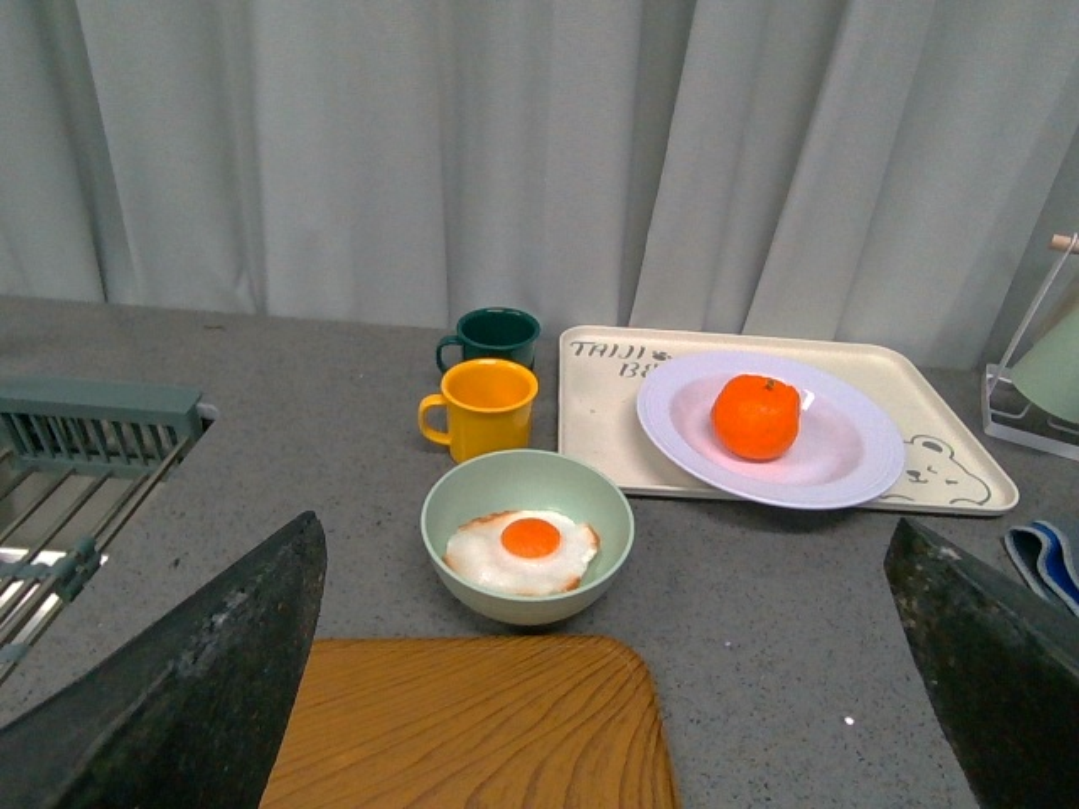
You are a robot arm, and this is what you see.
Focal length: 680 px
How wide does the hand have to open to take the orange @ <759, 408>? Something like 7.0 cm.
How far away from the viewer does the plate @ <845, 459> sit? About 58.0 cm.
